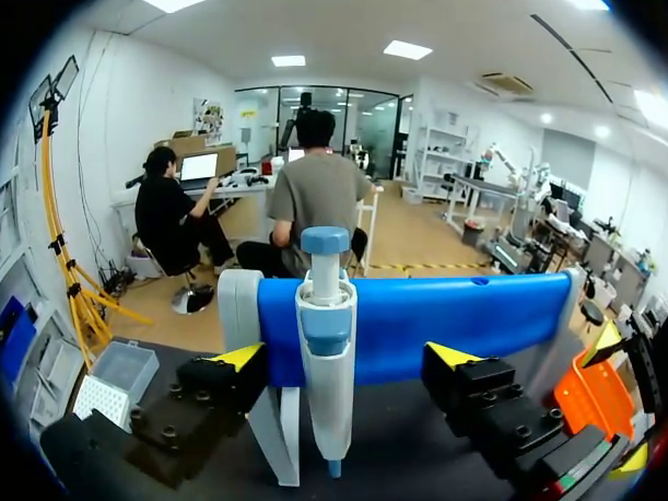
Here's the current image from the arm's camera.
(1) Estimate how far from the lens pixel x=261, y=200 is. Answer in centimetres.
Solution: ~152.6 centimetres
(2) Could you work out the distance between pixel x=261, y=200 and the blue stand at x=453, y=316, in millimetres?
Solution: ~1563 millimetres
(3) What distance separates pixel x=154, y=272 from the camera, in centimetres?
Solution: ~164.2 centimetres
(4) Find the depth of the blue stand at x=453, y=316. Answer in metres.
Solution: ~0.120 metres
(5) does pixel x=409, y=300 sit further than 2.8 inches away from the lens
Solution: yes
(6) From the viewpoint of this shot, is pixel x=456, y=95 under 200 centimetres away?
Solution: no
